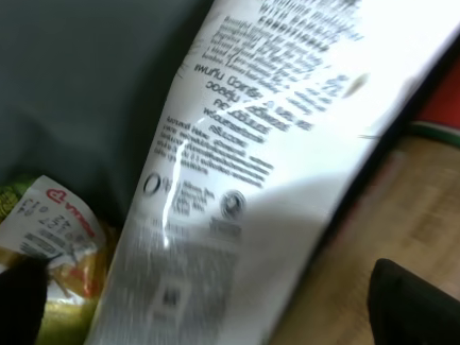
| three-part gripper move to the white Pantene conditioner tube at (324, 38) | Right by 33 millimeters / up by 60 millimeters / forward by 24 millimeters |
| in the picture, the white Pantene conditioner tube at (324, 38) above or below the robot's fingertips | Above |
